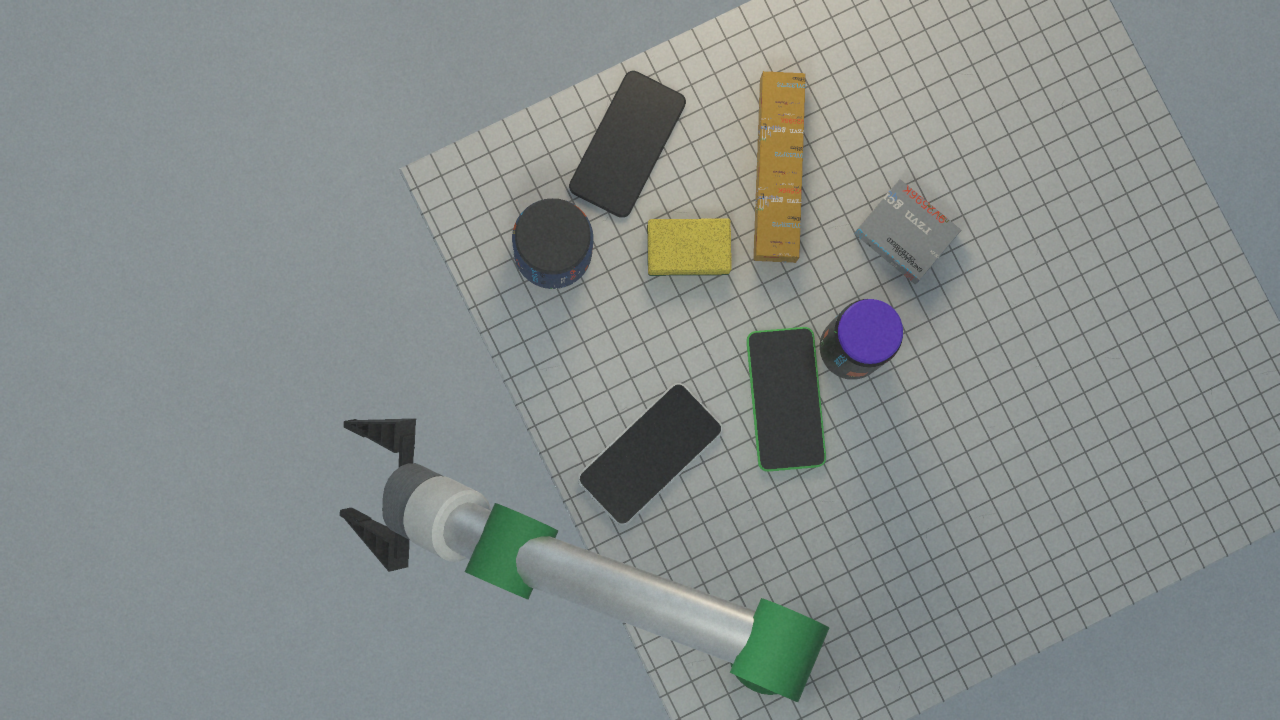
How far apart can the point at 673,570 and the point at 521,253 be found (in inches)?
14.66

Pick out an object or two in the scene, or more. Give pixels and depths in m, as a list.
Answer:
- jar [861,339]: 2.162 m
- sponge [689,247]: 2.289 m

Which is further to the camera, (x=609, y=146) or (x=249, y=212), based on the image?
(x=249, y=212)

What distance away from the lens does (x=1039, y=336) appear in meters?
2.32

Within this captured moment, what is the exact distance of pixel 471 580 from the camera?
10.285 feet

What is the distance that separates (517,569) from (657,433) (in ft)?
1.34

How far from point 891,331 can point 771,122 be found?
284 mm

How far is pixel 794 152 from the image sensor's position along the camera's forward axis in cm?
229.6

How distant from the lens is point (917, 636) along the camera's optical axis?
7.484ft

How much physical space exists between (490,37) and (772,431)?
1.15 metres

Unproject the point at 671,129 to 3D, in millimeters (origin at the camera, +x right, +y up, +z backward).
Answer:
(34, 248, -2323)

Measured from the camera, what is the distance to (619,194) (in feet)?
7.59

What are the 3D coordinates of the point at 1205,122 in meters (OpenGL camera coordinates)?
(0.850, 0.357, -3.251)

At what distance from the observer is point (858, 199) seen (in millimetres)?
2330

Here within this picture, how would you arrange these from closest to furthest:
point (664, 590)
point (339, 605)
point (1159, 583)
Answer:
point (664, 590) → point (1159, 583) → point (339, 605)

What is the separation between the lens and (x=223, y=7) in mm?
3214

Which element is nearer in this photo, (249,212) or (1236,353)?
(1236,353)

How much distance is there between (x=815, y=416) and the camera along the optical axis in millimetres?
2294
